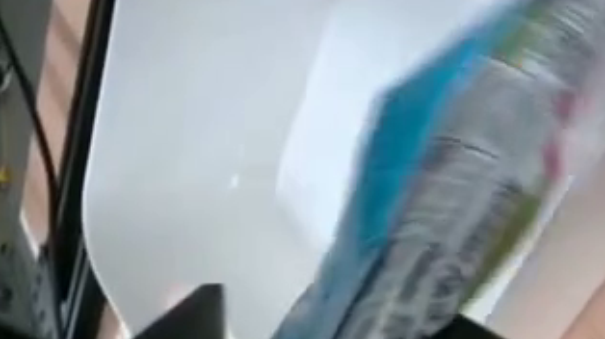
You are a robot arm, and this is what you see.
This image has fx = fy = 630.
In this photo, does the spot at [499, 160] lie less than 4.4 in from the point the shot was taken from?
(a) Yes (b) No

a

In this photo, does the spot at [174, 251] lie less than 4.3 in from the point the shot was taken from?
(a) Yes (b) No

b

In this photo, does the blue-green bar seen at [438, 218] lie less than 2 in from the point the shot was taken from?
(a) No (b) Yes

a

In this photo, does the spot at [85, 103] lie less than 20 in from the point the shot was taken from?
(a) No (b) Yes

b

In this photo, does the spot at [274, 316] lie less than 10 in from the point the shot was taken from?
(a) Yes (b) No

a

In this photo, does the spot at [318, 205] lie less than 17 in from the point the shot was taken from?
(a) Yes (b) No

a

